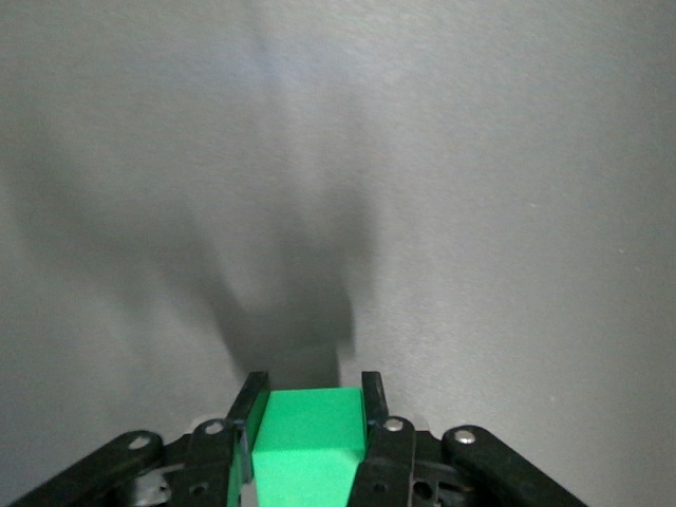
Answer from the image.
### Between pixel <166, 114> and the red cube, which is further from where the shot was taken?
not in this picture

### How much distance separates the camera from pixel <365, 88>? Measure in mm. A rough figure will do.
149 mm

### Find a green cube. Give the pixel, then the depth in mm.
<306, 449>, 122 mm

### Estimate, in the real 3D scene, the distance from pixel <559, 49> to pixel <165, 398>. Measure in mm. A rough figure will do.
210 mm

